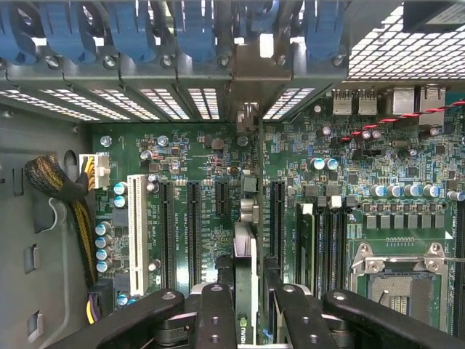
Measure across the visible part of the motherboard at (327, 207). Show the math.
Physical span ≈ 27.5 cm
Edges: (95, 191), (456, 216)
Apparent span = √((456 − 95)² + (216 − 191)²) = 362 px
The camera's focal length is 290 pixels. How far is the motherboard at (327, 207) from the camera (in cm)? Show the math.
Distance from the camera = focal length × physical span ÷ apparent span = 290 × 27.5 ÷ 362 = 22.0 cm
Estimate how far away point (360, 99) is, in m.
0.20
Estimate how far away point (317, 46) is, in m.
0.09
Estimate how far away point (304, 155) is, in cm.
21.3
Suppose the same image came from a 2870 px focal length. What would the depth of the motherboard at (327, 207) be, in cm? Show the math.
Distance from the camera = focal length × physical span ÷ apparent span = 2870 × 27.5 ÷ 362 = 218.0 cm
